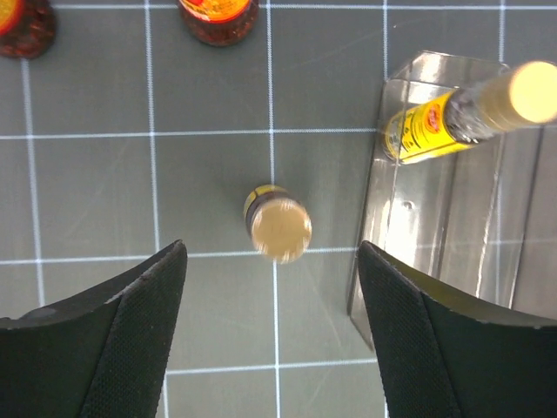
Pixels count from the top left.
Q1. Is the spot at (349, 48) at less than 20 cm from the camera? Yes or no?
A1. No.

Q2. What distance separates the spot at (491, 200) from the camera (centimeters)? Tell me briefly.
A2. Along the camera's viewing axis, the spot at (491, 200) is 32 cm out.

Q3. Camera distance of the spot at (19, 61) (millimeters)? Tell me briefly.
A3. The depth of the spot at (19, 61) is 285 mm.

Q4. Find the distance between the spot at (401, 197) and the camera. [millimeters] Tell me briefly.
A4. The camera is separated from the spot at (401, 197) by 313 mm.

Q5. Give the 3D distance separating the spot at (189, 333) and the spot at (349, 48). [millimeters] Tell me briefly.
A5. distance from the spot at (189, 333) to the spot at (349, 48) is roughly 294 mm

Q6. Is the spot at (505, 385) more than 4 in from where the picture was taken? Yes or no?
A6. No.

